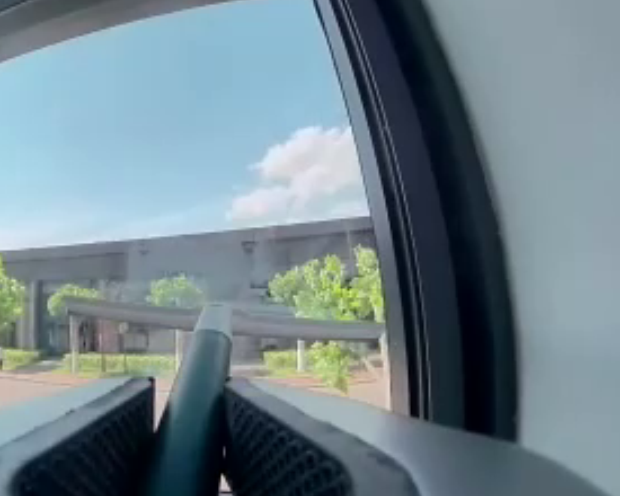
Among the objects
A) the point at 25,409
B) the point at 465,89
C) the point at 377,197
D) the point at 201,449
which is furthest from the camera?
the point at 377,197

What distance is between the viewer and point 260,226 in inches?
16.34

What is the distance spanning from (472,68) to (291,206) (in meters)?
0.243

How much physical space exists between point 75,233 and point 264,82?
335 mm

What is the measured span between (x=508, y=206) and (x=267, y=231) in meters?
0.255

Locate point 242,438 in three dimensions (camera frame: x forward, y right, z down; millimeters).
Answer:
(99, -17, 59)

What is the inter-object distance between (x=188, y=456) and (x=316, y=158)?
15.07 inches

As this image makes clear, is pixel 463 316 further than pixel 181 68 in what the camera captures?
No

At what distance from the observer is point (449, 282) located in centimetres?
29.1

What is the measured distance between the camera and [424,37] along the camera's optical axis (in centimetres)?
29.6

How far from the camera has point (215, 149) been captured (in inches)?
16.44

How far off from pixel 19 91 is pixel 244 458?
61.6 cm

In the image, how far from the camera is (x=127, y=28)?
41.5 centimetres

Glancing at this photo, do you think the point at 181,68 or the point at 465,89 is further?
the point at 181,68

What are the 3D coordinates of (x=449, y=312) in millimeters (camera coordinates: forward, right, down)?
(288, 114, 52)

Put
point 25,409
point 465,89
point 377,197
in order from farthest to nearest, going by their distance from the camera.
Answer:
point 377,197 > point 465,89 > point 25,409

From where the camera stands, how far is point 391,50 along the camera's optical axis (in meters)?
0.315

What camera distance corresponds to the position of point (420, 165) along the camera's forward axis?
30.3cm

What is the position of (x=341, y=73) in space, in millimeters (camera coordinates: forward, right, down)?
(384, 46, -202)

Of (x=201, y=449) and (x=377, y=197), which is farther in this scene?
(x=377, y=197)

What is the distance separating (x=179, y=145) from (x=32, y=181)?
236 mm

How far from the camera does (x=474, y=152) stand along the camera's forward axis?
11.01 inches

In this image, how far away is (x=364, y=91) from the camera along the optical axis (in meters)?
0.339
